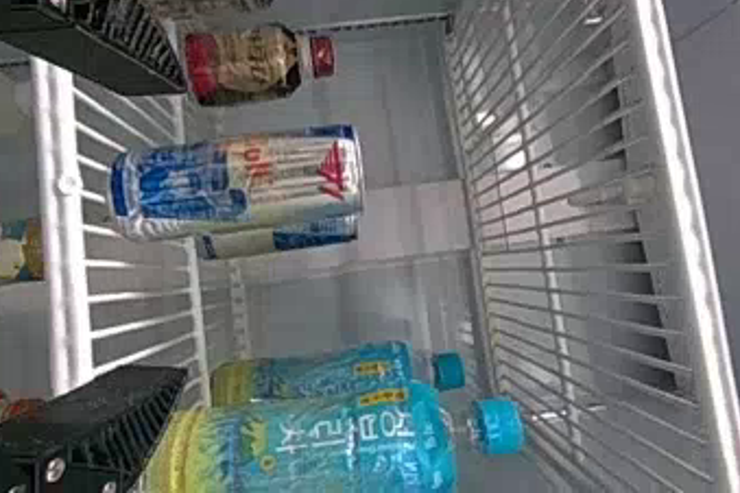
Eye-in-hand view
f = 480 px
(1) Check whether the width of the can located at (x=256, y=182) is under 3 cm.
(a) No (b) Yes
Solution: (a)
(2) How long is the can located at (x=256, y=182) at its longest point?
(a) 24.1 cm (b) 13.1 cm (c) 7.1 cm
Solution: (b)
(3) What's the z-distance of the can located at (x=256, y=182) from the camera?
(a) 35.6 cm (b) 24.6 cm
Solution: (b)
